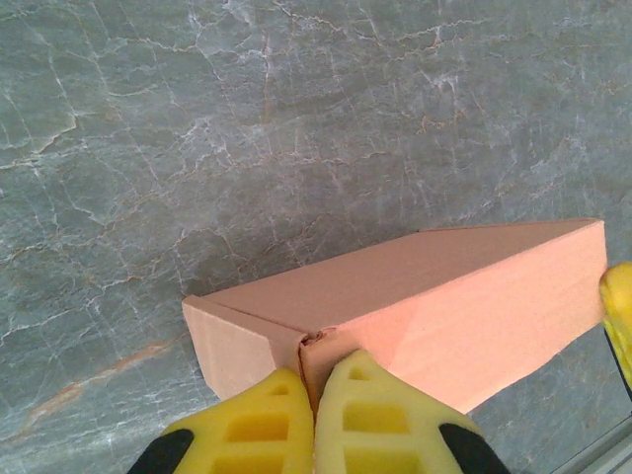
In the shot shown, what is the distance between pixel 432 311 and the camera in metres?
0.11

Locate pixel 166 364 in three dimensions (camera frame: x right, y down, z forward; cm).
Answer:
(-6.3, 5.5, 16.8)

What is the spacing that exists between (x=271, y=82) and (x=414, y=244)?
4.13 inches

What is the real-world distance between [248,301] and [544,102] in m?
0.31

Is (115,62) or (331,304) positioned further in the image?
(115,62)

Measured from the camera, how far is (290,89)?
190 mm

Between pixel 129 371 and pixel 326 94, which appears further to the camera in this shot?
pixel 326 94

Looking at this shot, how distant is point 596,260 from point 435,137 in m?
0.12

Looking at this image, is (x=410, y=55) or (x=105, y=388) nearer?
(x=105, y=388)

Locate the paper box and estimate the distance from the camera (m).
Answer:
(425, 286), 0.111 m

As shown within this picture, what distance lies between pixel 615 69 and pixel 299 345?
46.0cm

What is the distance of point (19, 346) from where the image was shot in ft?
0.46

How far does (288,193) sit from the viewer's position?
0.19m

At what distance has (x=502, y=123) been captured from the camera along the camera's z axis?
0.28 meters

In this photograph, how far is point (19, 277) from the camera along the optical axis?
13.8cm

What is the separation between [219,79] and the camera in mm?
171

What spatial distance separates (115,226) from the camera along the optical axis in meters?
0.15

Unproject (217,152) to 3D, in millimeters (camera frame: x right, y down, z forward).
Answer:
(-42, -38, 173)
